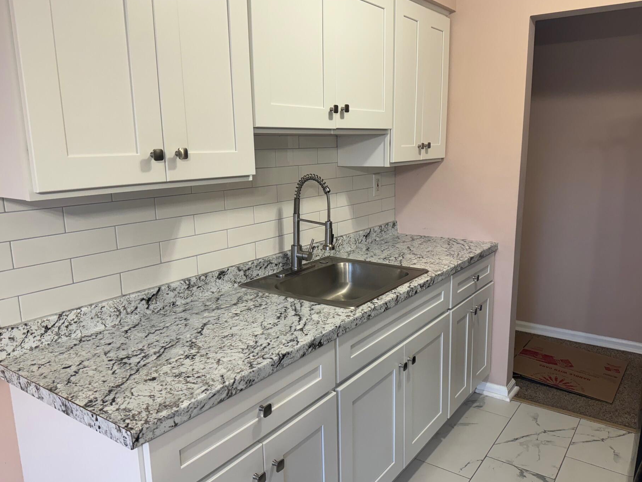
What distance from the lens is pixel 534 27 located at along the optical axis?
2606mm

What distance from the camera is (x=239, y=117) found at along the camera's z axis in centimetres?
154

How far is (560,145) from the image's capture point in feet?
11.3

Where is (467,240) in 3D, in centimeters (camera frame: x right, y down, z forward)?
(83, 0, 282)

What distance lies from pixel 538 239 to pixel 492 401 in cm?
139

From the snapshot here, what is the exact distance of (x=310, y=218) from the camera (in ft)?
7.74

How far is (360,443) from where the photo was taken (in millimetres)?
1729

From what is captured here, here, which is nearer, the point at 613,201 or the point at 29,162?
the point at 29,162

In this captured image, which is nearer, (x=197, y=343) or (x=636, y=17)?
(x=197, y=343)

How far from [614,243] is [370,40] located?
235 centimetres

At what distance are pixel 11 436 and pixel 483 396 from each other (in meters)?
2.39

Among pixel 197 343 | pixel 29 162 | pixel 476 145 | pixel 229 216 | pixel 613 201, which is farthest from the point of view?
pixel 613 201

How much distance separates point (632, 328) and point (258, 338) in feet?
10.1

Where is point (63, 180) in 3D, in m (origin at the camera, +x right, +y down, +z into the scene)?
(-0.59, -0.14, 1.16)

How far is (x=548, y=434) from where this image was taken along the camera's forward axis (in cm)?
251

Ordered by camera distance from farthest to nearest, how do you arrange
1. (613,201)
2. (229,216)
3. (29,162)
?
(613,201) → (229,216) → (29,162)

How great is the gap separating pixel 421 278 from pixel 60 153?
4.51 feet

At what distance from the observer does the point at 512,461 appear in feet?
7.57

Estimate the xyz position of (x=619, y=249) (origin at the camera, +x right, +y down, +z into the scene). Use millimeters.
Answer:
(2024, 57, 3356)

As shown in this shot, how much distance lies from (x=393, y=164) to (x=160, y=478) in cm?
177

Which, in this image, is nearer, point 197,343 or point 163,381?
point 163,381

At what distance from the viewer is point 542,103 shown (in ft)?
11.5

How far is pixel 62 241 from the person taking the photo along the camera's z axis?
1.46m
